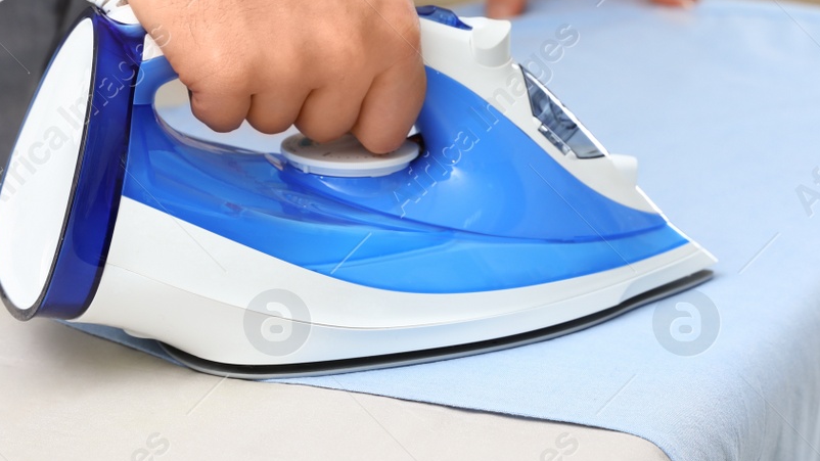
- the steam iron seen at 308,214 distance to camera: 85.3 centimeters
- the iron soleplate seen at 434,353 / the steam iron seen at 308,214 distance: 7.3 centimeters
